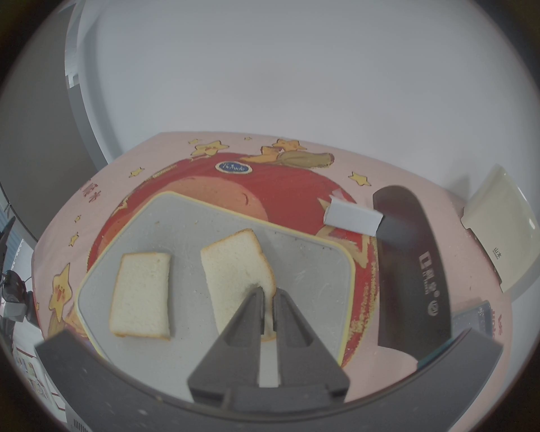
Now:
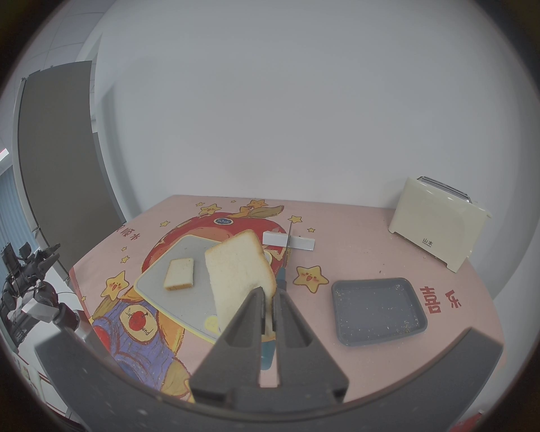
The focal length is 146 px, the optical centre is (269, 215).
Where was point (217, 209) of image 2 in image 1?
[221, 149]
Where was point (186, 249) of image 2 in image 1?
[158, 223]
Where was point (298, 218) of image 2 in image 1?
[363, 178]
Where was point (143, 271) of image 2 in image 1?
[87, 268]
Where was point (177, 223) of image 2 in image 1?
[154, 170]
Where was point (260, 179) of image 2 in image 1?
[296, 107]
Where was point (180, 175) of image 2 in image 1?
[169, 103]
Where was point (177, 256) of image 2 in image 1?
[140, 241]
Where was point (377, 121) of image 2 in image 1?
out of view
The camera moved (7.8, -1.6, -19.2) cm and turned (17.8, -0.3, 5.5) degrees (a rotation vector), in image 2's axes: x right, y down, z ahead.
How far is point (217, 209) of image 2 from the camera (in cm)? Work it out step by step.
Match in image 1: (221, 149)
Lens distortion: too large to triangulate
Estimated depth ≈ 50.7 cm
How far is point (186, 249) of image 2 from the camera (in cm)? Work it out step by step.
Match in image 1: (158, 223)
Lens distortion: too large to triangulate
Estimated depth ≈ 32.9 cm
